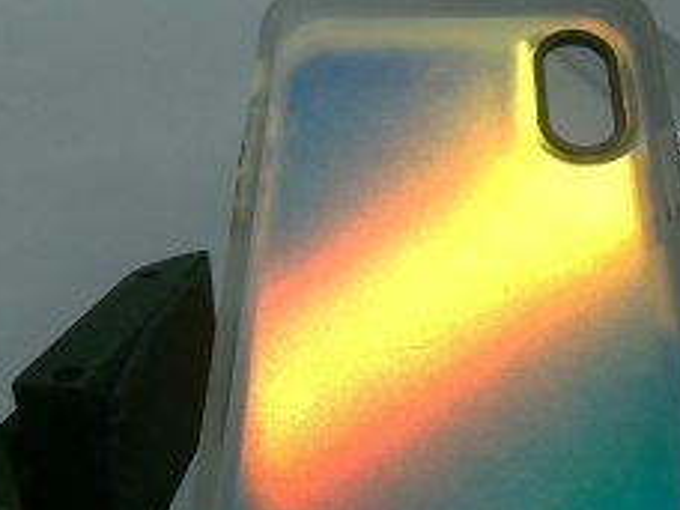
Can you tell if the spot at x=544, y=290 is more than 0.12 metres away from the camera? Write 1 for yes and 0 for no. 0
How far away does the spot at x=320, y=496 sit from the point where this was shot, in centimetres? 8.0 centimetres or so.
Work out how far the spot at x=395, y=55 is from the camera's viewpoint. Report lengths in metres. Estimated at 0.107 metres.
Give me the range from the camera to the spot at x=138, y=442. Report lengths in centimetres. 7.4 centimetres, roughly.
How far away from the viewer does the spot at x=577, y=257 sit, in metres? It's 0.087 metres away.
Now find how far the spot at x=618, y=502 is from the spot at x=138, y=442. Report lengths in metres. Somewhere around 0.056 metres.
